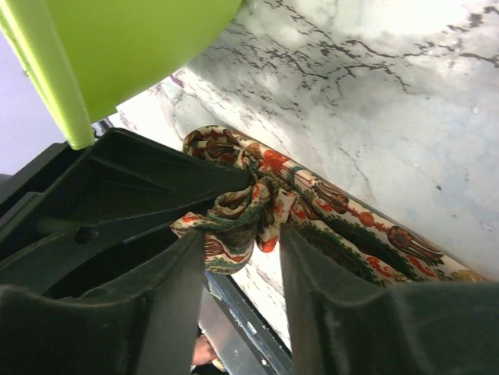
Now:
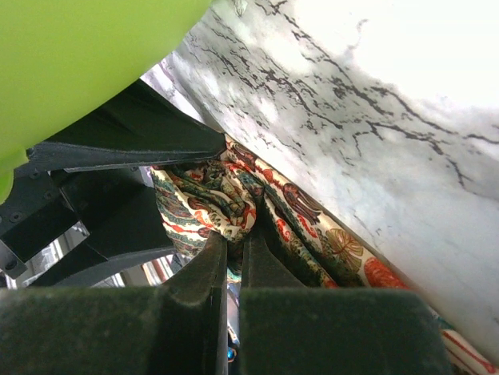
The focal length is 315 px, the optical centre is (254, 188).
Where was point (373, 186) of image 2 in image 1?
[352, 116]
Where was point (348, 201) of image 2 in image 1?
[335, 138]
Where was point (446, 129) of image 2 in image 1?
[391, 55]
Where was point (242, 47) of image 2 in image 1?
[252, 37]
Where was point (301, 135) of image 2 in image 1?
[297, 95]
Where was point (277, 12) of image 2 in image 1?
[280, 5]
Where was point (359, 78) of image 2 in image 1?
[338, 37]
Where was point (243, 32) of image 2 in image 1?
[253, 25]
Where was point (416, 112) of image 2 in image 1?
[373, 50]
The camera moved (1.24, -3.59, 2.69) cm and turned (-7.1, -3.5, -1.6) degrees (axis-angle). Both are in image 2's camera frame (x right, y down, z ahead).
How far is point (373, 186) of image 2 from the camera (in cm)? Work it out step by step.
In image 1: (352, 116)
Lens distortion: small
With the camera's turn undone = (352, 116) rotated by (7.1, 3.5, 1.6) degrees = (380, 75)
Parallax in y = 75 - 186 = -111 px
Pixels from centre = 75 - 188 = -113 px
Depth = (focal length × move down - pixels from centre × move ahead) / parallax = (315 × (-3.59) - (-113) × 2.69) / (-111) = (-1130.85 - (-303.97)) / (-111) = -826.88 / (-111) = 7.4 cm
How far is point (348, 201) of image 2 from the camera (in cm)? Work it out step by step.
In image 1: (335, 138)
Lens distortion: small
With the camera's turn undone = (335, 138) rotated by (7.1, 3.5, 1.6) degrees = (360, 98)
Parallax in y = 98 - 201 = -103 px
Pixels from centre = 98 - 188 = -90 px
Depth = (focal length × move down - pixels from centre × move ahead) / parallax = (315 × (-3.59) - (-90) × 2.69) / (-103) = (-1130.85 - (-242.1)) / (-103) = -888.75 / (-103) = 8.6 cm
